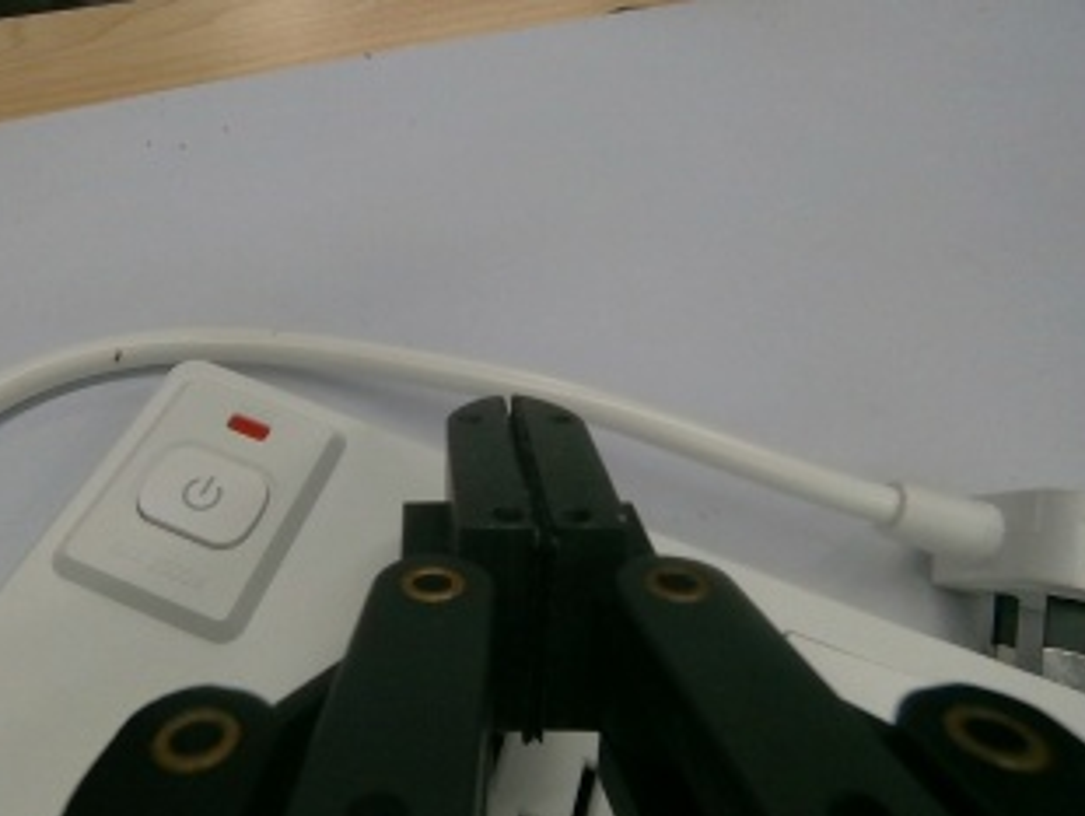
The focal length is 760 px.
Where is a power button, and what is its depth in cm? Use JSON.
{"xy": [204, 495], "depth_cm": 11.2}
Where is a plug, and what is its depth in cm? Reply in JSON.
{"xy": [1076, 569], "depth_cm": 11.8}
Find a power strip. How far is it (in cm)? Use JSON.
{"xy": [197, 572], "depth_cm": 10.6}
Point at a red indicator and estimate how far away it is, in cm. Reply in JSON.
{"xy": [243, 425], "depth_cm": 12.1}
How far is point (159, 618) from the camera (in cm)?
10.3
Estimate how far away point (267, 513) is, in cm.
11.2
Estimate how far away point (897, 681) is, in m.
0.106
